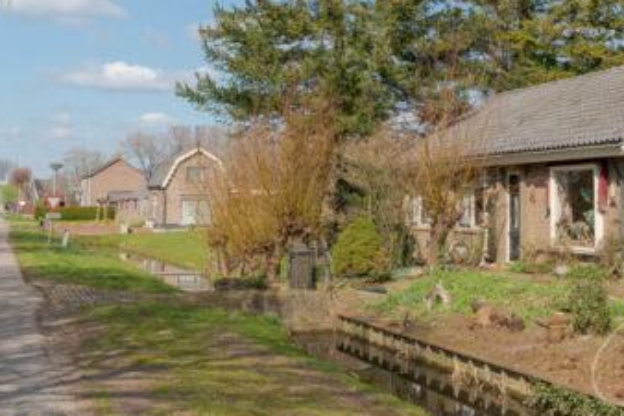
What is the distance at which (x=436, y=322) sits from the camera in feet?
48.3

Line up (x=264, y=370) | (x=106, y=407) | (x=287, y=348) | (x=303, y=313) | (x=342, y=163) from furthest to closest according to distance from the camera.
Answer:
(x=342, y=163)
(x=303, y=313)
(x=287, y=348)
(x=264, y=370)
(x=106, y=407)

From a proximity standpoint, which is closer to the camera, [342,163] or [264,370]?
[264,370]

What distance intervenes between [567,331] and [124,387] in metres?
6.10

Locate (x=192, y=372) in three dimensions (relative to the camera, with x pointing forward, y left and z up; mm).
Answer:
(10261, 1268, -1777)

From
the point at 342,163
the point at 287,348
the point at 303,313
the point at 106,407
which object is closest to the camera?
the point at 106,407

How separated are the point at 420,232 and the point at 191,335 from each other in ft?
41.2

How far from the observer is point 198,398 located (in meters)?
8.89

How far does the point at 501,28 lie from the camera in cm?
3565

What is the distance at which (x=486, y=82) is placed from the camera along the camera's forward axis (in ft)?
118

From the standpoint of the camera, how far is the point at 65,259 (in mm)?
27326

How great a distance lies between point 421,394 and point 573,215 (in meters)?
9.29

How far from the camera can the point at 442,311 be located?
15.1m

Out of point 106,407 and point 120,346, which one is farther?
point 120,346

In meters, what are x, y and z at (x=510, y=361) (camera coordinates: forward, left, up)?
(11.71, -2.63, -2.02)

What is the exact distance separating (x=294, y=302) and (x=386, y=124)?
11.4m

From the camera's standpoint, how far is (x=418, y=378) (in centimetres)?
1263

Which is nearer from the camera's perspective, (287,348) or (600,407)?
(600,407)

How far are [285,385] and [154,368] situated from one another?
5.32 ft

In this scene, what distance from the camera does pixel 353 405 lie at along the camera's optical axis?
355 inches

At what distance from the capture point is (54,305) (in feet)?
53.0

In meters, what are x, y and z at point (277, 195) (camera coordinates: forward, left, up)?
(19.06, 0.69, 0.30)

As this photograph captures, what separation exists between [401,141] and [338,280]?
5297mm
